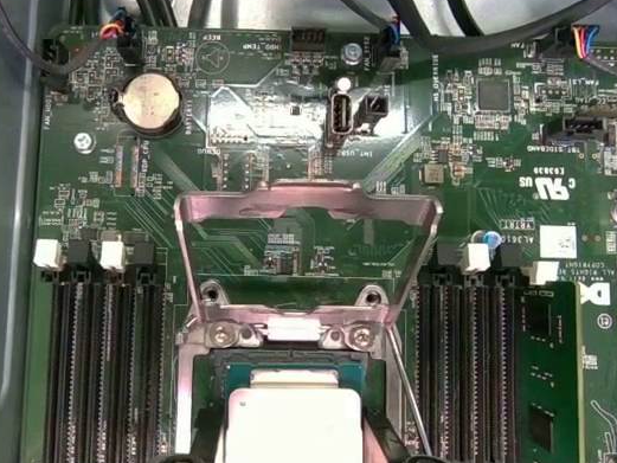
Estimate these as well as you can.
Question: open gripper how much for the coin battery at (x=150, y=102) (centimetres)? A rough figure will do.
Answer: 2 cm

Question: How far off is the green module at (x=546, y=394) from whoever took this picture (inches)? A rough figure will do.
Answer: 6 in

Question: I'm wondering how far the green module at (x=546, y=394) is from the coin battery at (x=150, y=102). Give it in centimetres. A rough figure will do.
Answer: 16 cm

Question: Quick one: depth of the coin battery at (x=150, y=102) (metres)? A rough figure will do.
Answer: 0.16 m

